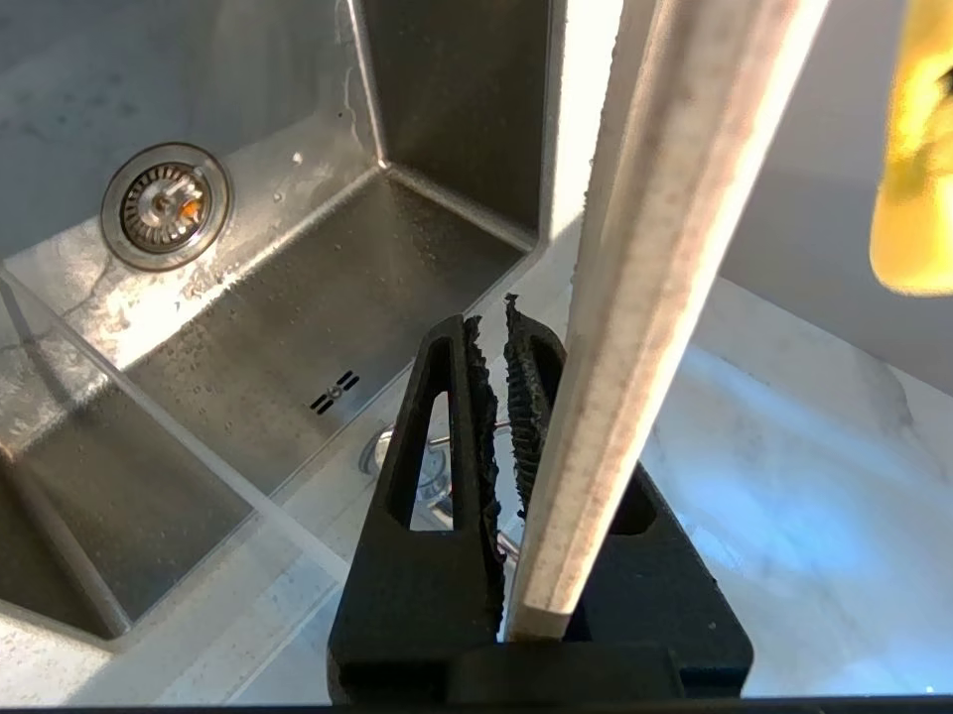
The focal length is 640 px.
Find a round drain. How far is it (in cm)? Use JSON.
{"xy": [167, 199], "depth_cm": 53.9}
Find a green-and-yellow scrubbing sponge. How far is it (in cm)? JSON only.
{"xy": [948, 229], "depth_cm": 19.3}
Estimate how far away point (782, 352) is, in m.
0.671
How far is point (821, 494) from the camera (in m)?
0.583
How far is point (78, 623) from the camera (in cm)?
43.6
